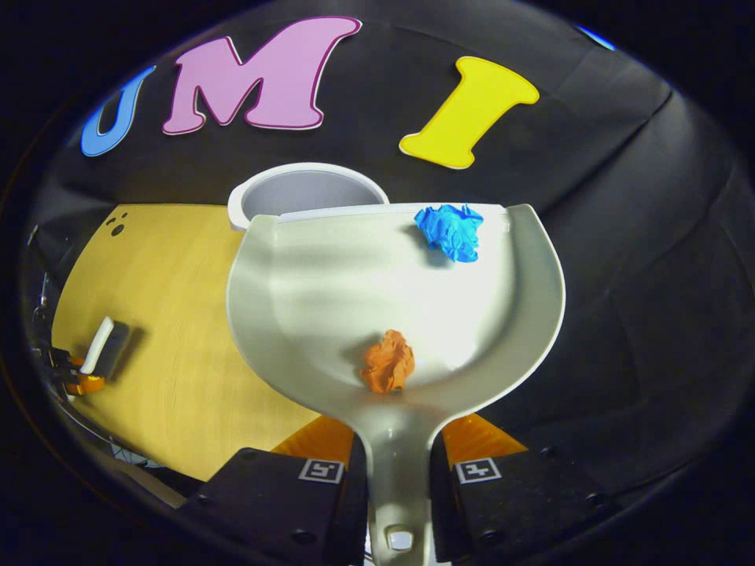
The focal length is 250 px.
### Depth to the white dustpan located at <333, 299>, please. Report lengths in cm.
16.5

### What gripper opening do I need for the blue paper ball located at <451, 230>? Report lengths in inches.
1.5

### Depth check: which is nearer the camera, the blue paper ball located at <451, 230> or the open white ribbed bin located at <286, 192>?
blue paper ball

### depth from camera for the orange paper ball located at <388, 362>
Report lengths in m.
0.141

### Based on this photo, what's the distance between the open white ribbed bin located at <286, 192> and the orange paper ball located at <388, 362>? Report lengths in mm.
395

